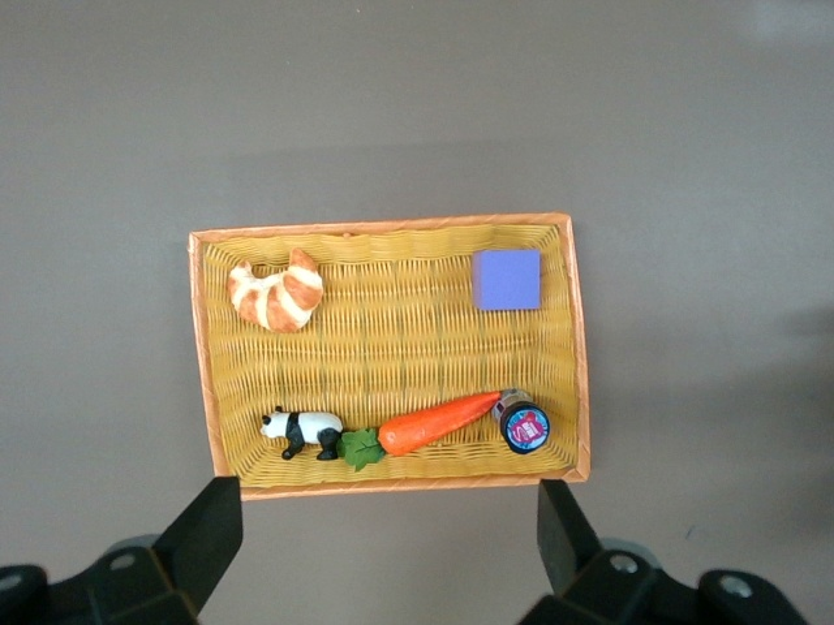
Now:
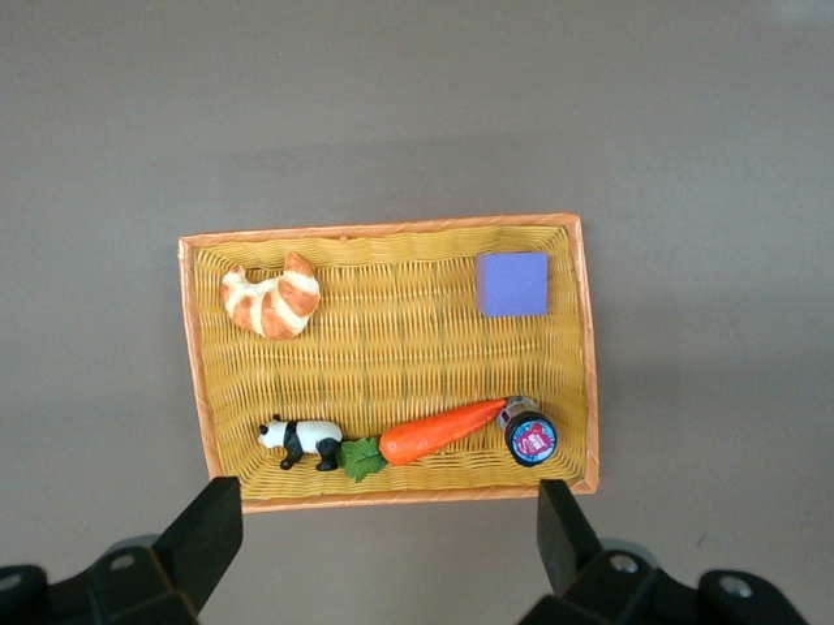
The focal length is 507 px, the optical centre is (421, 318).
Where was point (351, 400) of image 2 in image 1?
[351, 392]
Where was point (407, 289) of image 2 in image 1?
[406, 286]
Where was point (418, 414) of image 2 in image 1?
[416, 406]
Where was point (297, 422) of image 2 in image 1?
[299, 413]
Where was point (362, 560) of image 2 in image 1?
[361, 550]
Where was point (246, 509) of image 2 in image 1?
[249, 498]
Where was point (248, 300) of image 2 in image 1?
[254, 293]
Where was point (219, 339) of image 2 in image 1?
[225, 331]
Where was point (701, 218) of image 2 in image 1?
[686, 220]
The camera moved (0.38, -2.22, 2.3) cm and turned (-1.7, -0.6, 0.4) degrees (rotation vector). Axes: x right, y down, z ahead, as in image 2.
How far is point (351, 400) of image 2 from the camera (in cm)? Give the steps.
Match in image 1: (351, 392)
Lens distortion: small
Corrected for the turn = (351, 392) rotated by (1.7, 0.6, -0.4) degrees = (357, 377)
Disparity in y = 377 - 400 = -23 px
Pixels from centre = 377 - 318 = 59 px
Depth = (focal length * move down - pixels from centre * move ahead) / disparity = (507 * (-2.22) - 59 * 2.3) / (-23) = (-1125.54 - 135.7) / (-23) = -1261.24 / (-23) = 54.8 cm
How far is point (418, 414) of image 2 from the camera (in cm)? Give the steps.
Match in image 1: (416, 406)
Lens distortion: small
Corrected for the turn = (416, 406) rotated by (1.7, 0.6, -0.4) degrees = (422, 391)
Disparity in y = 391 - 414 = -23 px
Pixels from centre = 391 - 318 = 73 px
Depth = (focal length * move down - pixels from centre * move ahead) / disparity = (507 * (-2.22) - 73 * 2.3) / (-23) = (-1125.54 - 167.9) / (-23) = -1293.44 / (-23) = 56.2 cm
